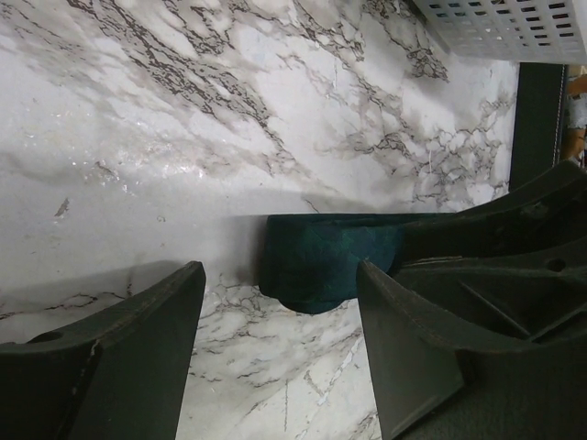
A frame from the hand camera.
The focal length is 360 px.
Prompt: If the picture stays fixed, which way must the frame move to put the white basket at (538, 31) in the centre, left or right?
Response: Right.

Prompt: For a narrow frame that holds only half the photo, left or right, which half should go in so the part of the white basket at (538, 31) is excluded?
Response: Left.

